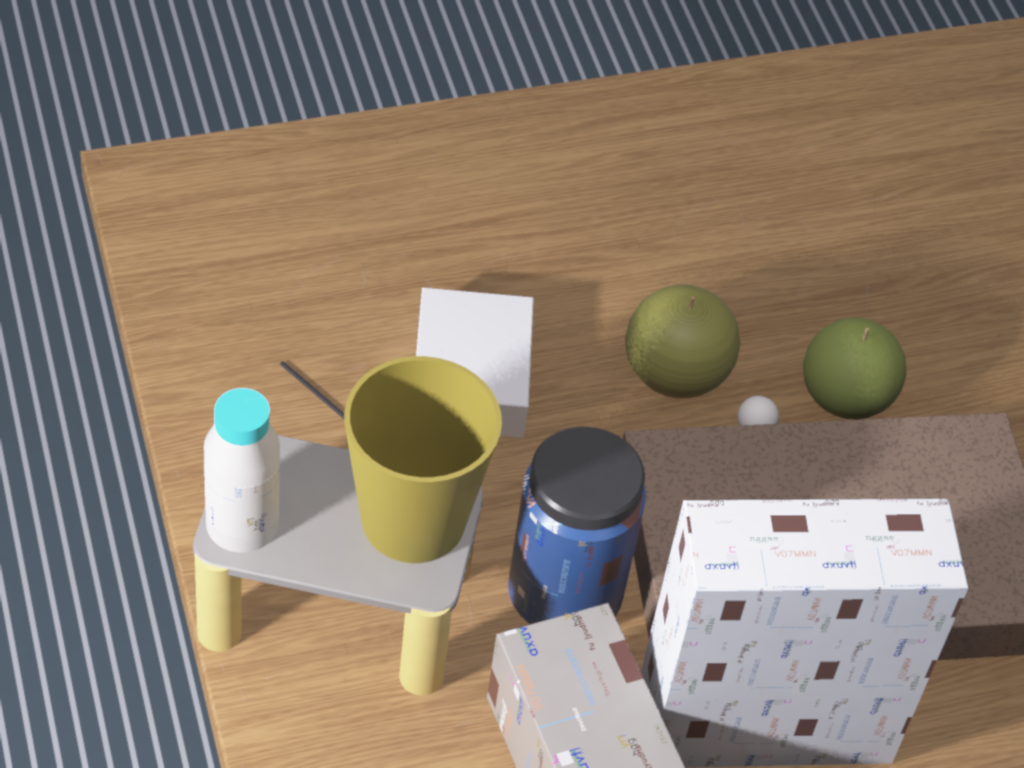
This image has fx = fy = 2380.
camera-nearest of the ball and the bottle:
the bottle
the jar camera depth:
1.4 metres
